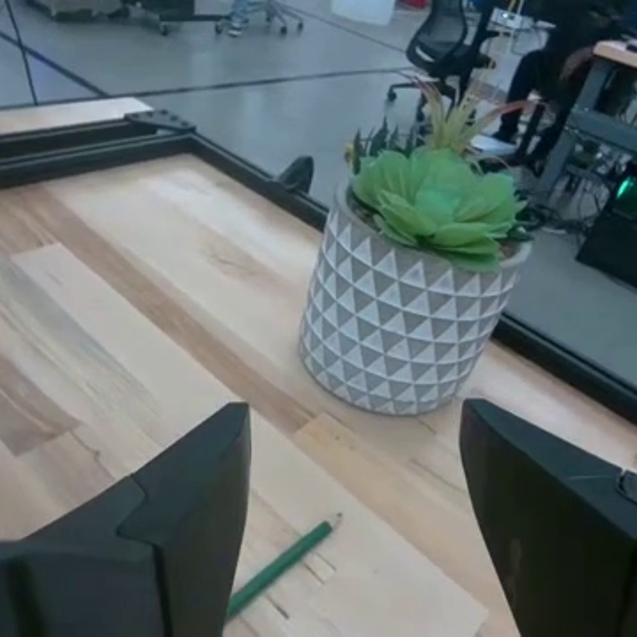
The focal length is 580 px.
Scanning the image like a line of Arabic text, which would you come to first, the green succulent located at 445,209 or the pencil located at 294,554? the green succulent
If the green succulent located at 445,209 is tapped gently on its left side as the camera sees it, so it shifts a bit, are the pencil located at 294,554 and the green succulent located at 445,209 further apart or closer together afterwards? further apart
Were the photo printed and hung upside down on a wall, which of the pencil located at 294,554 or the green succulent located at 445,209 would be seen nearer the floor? the green succulent
